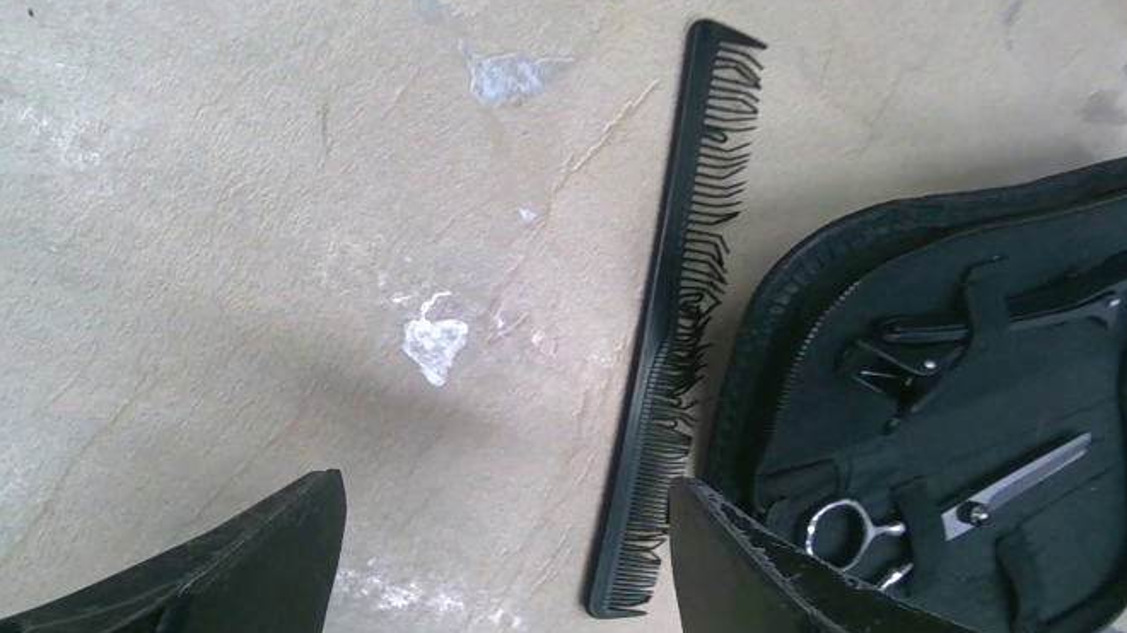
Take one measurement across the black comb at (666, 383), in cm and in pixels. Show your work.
Real span ≈ 17.2 cm
Edges: (624, 616), (731, 29)
Span in the image = sqrt((731 - 624)^2 + (616 - 29)^2) = 597 px
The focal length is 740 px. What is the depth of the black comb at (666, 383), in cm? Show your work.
Distance from the camera = focal length * real span / span in the image = 740 * 17.2 / 597 = 21.3 cm
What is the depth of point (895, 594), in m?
0.254
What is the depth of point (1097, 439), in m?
0.293
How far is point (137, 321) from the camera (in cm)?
15.8
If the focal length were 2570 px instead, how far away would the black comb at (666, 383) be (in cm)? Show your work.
Distance from the camera = focal length * real span / span in the image = 2570 * 17.2 / 597 = 74.0 cm
